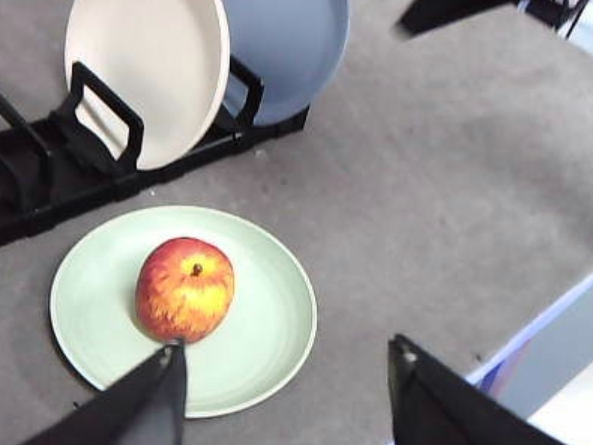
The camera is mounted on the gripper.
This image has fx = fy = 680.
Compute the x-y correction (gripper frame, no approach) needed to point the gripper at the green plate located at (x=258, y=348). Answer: Left 2.3 cm, down 20.3 cm.
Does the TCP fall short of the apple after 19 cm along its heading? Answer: Yes.
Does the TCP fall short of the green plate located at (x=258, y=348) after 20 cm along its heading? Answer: Yes.
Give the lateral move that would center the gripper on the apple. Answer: Left 7.2 cm.
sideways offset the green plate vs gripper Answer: Left 2.3 cm.
